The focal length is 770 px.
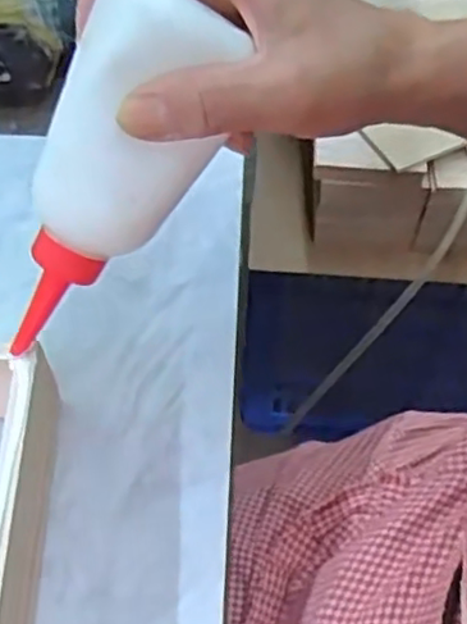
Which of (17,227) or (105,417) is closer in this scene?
(105,417)

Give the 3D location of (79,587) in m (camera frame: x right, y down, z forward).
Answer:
(-0.066, 0.119, 0.335)

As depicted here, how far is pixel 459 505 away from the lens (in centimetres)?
34.9

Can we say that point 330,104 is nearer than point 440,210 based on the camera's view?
Yes

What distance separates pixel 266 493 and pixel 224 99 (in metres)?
0.26

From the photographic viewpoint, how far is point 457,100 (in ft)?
1.00

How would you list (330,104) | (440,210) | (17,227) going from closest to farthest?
(330,104) < (17,227) < (440,210)

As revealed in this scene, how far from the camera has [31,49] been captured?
0.48m

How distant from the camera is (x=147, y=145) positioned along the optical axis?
0.913 feet

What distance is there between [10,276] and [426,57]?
249 millimetres

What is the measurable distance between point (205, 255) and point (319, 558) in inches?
6.83

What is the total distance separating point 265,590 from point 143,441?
0.11m

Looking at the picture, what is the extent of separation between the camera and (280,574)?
406 millimetres

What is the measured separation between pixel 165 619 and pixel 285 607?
9.1 centimetres

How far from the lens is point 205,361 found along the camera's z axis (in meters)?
0.39

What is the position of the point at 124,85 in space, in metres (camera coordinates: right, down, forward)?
(-0.038, -0.079, 0.268)

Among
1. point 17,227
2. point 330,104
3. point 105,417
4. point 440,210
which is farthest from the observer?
point 440,210

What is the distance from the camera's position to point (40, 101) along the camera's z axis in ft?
1.69

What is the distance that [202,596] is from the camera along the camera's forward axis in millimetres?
331

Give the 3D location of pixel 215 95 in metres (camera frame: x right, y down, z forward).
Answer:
(-0.006, -0.074, 0.262)

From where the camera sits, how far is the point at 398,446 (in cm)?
44.7

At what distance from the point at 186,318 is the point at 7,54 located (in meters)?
0.21
